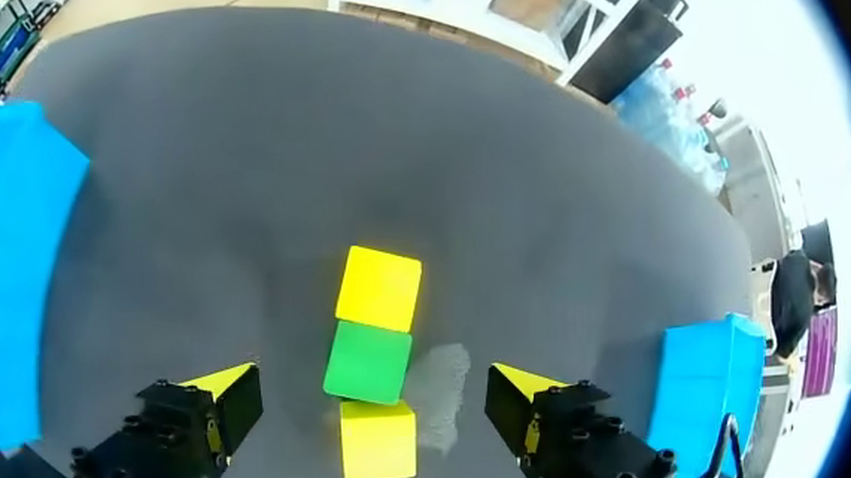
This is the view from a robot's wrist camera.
Is the yellow cube at (380, 280) too wide to fit in the gripper, which opens to 4 cm? nope
Going by the picture alone, is the yellow cube at (380, 280) up or down from the green cube at (370, 355)? One word. up
Is the green cube at (370, 355) more than 4 cm wide from edge to edge? nope
